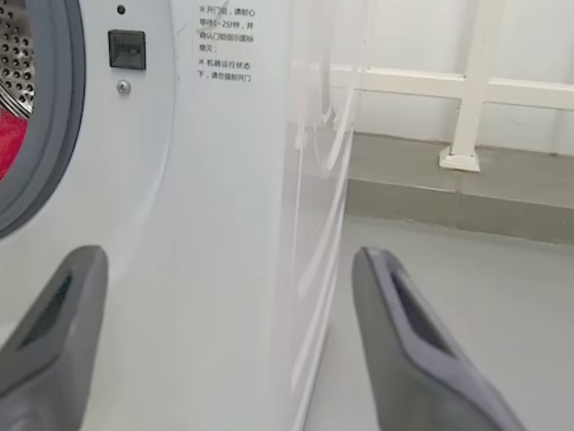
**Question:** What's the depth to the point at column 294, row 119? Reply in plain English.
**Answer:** It's roughly 33.3 cm from the lens.

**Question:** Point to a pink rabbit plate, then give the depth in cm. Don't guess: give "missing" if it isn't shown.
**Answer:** missing

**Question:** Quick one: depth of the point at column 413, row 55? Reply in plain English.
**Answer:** It's about 115.0 cm away.

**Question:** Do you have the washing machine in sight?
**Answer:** Yes

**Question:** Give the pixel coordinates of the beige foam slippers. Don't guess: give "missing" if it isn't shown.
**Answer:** missing

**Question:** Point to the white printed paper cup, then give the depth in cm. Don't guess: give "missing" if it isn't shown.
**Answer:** missing

